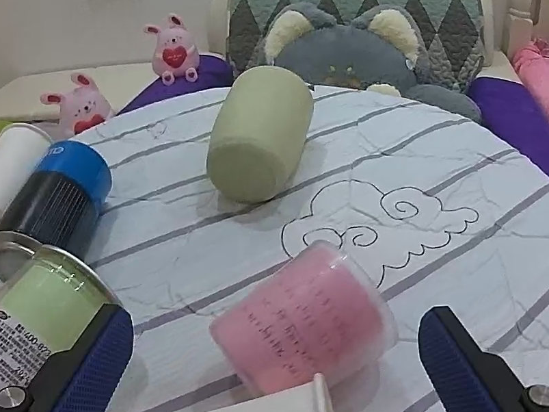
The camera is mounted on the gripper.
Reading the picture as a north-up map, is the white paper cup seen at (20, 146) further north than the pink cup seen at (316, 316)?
yes

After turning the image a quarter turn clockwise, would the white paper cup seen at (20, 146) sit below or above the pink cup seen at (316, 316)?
above

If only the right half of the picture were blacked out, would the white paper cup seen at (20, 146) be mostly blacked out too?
no

